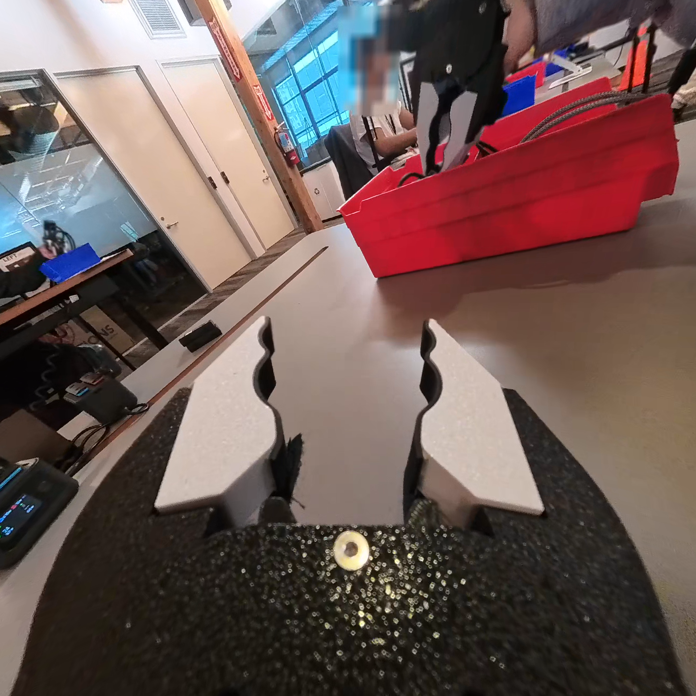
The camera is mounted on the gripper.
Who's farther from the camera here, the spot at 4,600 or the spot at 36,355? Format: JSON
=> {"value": "spot at 36,355"}
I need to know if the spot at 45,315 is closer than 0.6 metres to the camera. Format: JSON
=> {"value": false}
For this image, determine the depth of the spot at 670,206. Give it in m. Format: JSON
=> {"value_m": 0.27}
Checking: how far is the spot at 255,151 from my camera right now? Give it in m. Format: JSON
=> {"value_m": 4.54}
